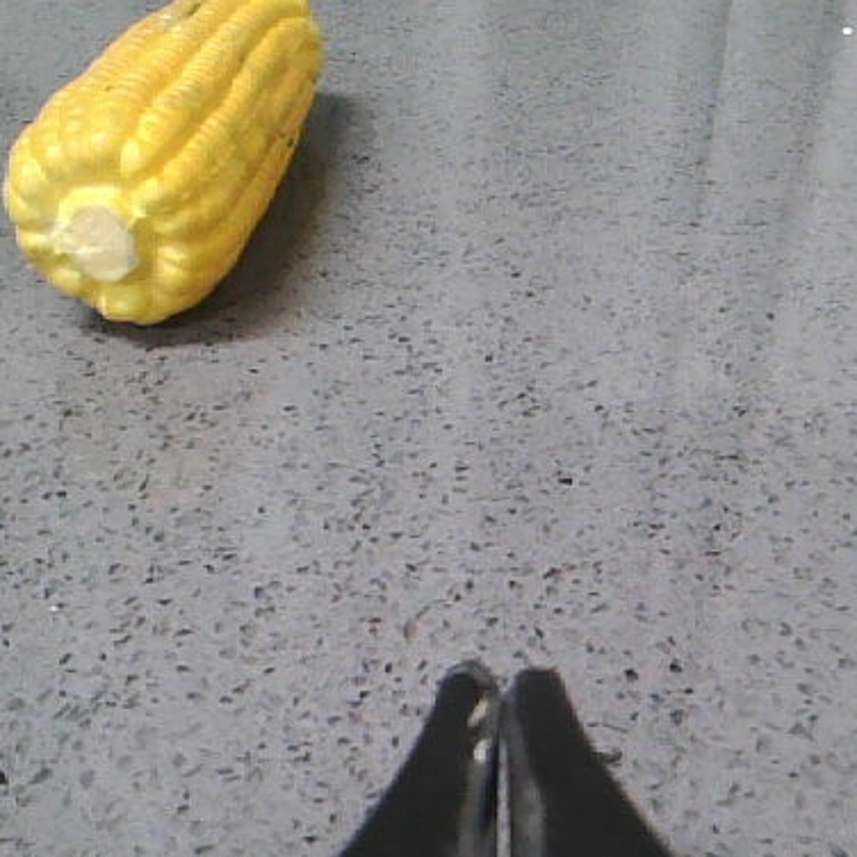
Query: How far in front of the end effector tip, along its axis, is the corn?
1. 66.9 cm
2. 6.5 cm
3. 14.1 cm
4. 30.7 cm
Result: 3
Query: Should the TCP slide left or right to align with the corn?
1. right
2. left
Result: 2
